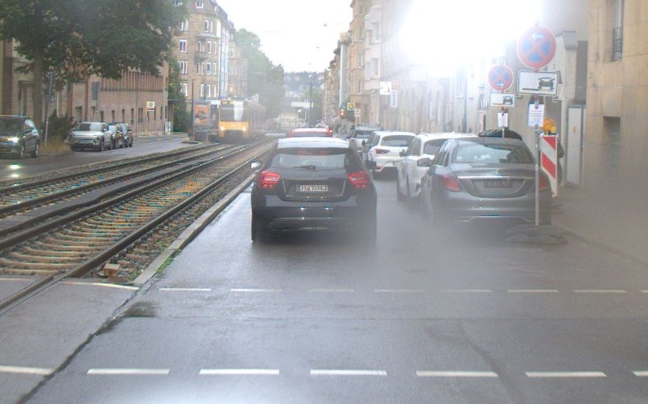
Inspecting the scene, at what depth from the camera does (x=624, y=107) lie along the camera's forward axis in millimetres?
23162

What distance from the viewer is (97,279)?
11.1m

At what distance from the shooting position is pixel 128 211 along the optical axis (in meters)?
22.3

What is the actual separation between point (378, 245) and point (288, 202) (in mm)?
1331

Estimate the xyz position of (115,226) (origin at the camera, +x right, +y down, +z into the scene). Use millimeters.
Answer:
(-3547, 397, 19051)

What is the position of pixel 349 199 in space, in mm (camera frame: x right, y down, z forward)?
(340, -33, 14837)

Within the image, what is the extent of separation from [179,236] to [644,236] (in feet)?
21.9

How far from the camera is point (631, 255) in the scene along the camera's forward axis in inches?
534

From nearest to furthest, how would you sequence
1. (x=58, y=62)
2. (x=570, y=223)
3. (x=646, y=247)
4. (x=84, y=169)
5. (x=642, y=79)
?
(x=646, y=247)
(x=570, y=223)
(x=642, y=79)
(x=84, y=169)
(x=58, y=62)

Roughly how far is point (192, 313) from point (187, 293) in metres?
1.09

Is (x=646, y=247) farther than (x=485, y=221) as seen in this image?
No

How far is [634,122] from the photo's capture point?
881 inches

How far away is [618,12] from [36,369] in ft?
65.2

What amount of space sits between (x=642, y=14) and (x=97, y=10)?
1369 inches

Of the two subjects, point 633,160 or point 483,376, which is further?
point 633,160

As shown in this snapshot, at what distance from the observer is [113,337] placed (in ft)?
27.0

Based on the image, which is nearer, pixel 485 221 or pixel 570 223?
pixel 485 221

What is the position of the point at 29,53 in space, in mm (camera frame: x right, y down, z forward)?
(-14637, -7061, 55096)

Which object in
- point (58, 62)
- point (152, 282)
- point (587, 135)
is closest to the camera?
point (152, 282)

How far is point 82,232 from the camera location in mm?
17696

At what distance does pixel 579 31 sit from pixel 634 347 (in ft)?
79.9

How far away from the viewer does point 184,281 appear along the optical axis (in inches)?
451

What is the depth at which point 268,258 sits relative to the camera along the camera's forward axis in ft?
46.7
